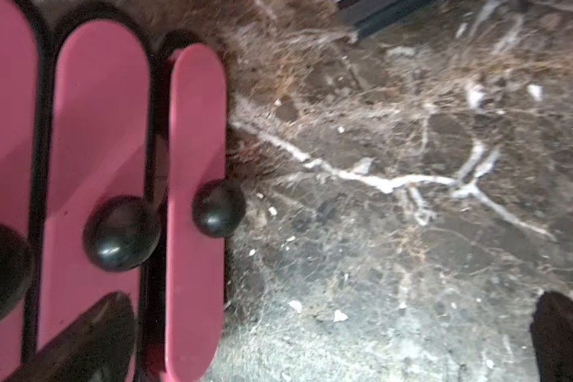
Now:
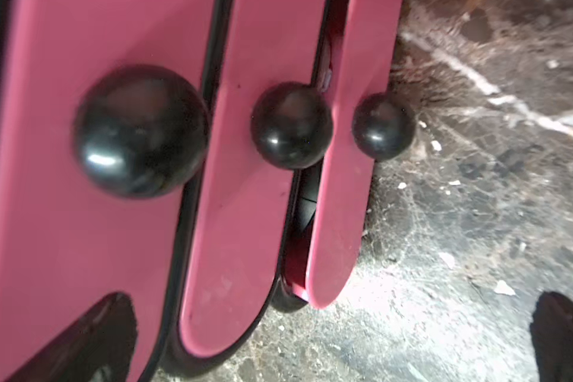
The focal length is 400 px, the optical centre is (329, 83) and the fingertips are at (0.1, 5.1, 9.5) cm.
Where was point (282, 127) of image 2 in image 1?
[111, 237]
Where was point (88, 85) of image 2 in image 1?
out of view
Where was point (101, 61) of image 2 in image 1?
out of view
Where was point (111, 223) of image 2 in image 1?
out of view
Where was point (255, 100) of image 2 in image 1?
[84, 220]
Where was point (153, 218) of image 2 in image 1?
out of view
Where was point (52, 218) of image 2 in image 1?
out of view
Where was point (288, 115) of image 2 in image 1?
[114, 226]
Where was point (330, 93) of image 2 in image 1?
[163, 192]
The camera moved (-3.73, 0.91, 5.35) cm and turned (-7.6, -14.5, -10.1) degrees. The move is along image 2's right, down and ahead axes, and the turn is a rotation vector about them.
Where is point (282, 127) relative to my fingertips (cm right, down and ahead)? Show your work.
Same point in image 1: (111, 237)
Lens distortion: small
Corrected for the turn = (111, 237) rotated by (7.6, 14.5, 10.1) degrees = (218, 140)
Shift in x = 218 - 282 = -64 px
Pixels from centre = 218 - 329 = -111 px
Depth = (focal length * move right - pixels from centre * move ahead) / shift = (400 * (-3.73) - (-111) * 5.35) / (-64) = (-1492 - (-593.85)) / (-64) = -898.15 / (-64) = 14.0 cm
Right of the camera = (x - centre x) * depth / focal length = (282 - 329) * 14.0 / 400 = -1.6 cm
Down from the camera = (y - centre y) * depth / focal length = (127 - 83) * 14.0 / 400 = 1.5 cm
From the fingertips = (right, down, depth) - fingertips = (-1.6, 1.5, 14.0) - (0.1, 5.1, 9.5) = (-1.7, -3.6, 4.5) cm
If I closed now, would that point be between the fingertips? no
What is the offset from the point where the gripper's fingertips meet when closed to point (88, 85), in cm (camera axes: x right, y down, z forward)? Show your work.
Same point in image 1: out of view, so can't triangulate
Estimated depth ≈ 9.4 cm
Right of the camera = (x - centre x) * depth / focal length = (88 - 329) * 9.4 / 400 = -5.7 cm
Down from the camera = (y - centre y) * depth / focal length = (85 - 83) * 9.4 / 400 = 0.0 cm
From the fingertips = (right, down, depth) - fingertips = (-5.7, 0.0, 9.4) - (0.1, 5.1, 9.5) = (-5.8, -5.1, -0.1) cm
If I closed now, would that point be between the fingertips? no
